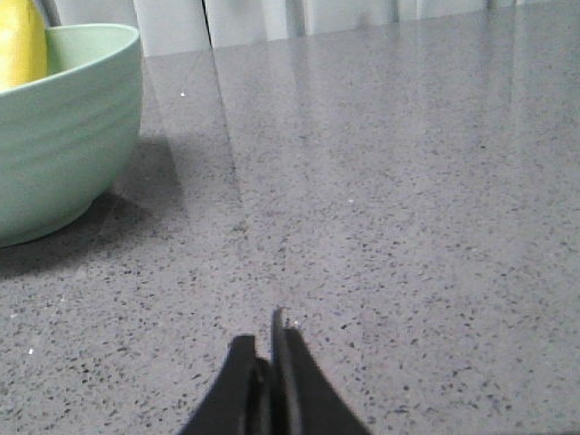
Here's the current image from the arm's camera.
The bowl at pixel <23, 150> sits 26.0 cm from the camera.
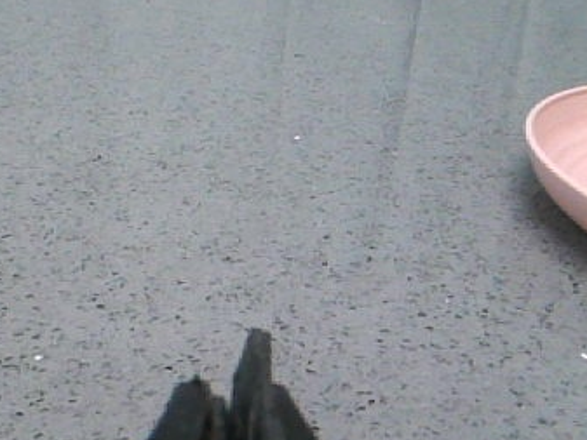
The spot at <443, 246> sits 31.3 cm from the camera.
